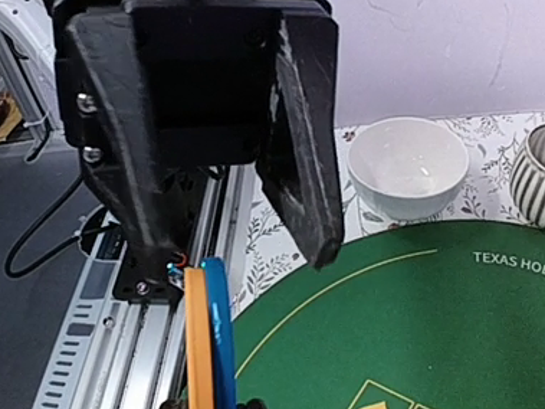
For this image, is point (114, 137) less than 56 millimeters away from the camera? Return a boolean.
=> False
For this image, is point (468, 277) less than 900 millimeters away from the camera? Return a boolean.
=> True
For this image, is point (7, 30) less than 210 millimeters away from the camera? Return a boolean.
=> False
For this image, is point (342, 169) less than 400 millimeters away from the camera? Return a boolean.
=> False
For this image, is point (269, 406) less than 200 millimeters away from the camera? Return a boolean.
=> False
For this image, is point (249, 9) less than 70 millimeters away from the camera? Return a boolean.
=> False
